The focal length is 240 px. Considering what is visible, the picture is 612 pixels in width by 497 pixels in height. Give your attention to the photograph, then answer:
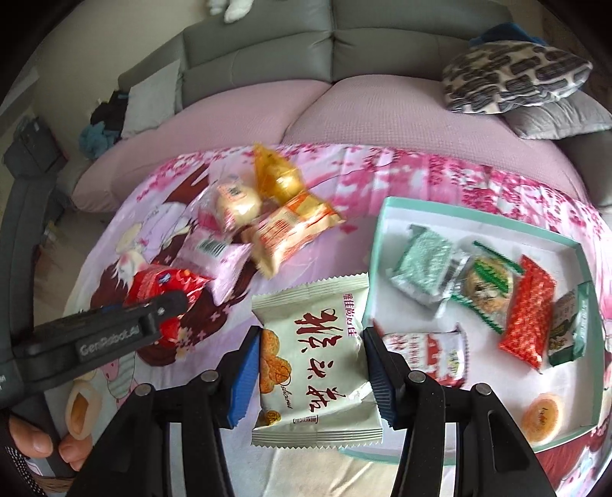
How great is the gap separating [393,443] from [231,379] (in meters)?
0.143

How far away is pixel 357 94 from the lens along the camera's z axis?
0.457 metres

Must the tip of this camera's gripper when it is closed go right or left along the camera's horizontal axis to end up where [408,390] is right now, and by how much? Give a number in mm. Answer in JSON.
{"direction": "right", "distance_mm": 34}

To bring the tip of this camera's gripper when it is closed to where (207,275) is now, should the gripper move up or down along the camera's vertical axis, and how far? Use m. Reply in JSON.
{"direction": "up", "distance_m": 0.031}

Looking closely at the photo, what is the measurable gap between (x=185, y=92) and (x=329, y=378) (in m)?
1.337

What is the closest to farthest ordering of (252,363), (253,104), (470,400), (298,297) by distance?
(470,400) → (252,363) → (298,297) → (253,104)

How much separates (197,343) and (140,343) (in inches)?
5.25

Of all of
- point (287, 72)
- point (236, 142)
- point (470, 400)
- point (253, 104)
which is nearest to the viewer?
point (470, 400)

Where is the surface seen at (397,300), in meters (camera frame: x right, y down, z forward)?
(0.076, 0.027, 0.194)

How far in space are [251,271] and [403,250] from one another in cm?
15.6

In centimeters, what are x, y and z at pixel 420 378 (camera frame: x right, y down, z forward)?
(4.0, 3.9, 7.2)

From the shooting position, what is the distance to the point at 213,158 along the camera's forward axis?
0.387 m

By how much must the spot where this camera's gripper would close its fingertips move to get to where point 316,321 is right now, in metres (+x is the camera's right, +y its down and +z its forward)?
(0.002, -0.012, -0.020)

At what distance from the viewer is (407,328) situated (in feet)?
0.588

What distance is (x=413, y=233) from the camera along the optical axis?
215 millimetres

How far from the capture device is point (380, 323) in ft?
0.613

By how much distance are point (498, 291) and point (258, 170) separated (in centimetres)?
29.1

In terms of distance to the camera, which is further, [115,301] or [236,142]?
[236,142]

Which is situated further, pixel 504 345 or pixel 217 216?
pixel 217 216

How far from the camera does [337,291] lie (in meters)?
0.119

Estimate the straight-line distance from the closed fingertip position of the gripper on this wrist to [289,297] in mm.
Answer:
26

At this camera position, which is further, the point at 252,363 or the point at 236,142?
the point at 236,142

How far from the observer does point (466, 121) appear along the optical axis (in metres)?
0.322

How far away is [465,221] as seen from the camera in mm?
208

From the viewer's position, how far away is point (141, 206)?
0.352 metres

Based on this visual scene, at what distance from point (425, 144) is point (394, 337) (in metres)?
0.333

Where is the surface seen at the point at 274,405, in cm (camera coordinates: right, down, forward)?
(-1.7, 6.3, 9.6)
